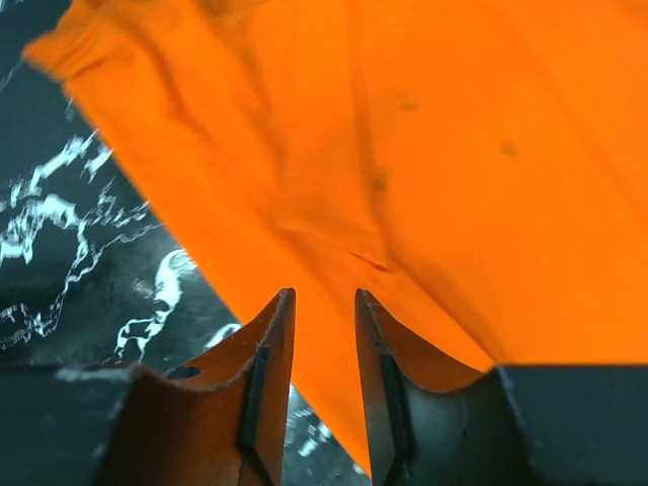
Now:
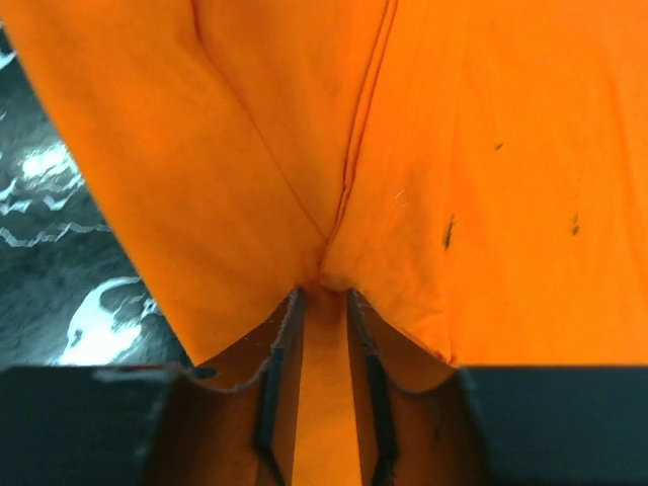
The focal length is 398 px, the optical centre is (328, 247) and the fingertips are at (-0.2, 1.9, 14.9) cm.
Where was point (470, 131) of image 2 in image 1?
[374, 102]
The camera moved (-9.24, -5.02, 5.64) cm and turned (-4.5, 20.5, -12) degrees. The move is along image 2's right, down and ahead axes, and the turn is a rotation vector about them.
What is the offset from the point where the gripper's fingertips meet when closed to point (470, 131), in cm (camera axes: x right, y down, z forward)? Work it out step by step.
Match in image 1: (374, 102)
Lens distortion: small
With the camera's turn undone = (374, 102) rotated by (4.5, -20.5, 12) degrees = (264, 62)
Disparity in x = 264 - 470 = -206 px
Pixels from centre = 264 - 328 = -64 px
Depth = (focal length * move right - pixels from centre * move ahead) / disparity = (398 * (-9.24) - (-64) * 5.64) / (-206) = (-3677.52 - (-360.96)) / (-206) = -3316.56 / (-206) = 16.1 cm
Right of the camera = (x - centre x) * depth / focal length = (470 - 328) * 16.1 / 398 = 5.7 cm
Down from the camera = (y - centre y) * depth / focal length = (131 - 247) * 16.1 / 398 = -4.7 cm
Offset = (right, down, depth) - fingertips = (5.7, -4.7, 16.1) - (-0.2, 1.9, 14.9) = (5.9, -6.6, 1.2) cm
Would the fingertips close on that exact spot? no
